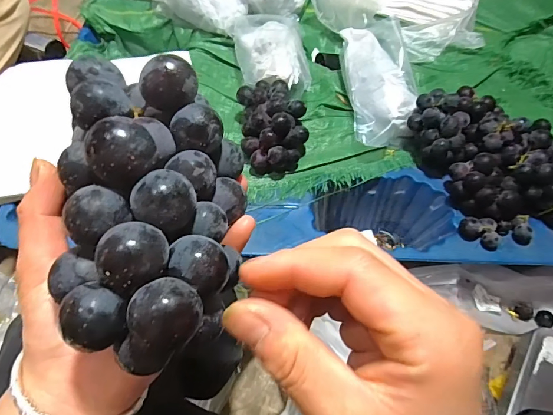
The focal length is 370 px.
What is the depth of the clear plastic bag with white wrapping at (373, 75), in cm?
67.4
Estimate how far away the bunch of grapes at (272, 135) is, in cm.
62.6
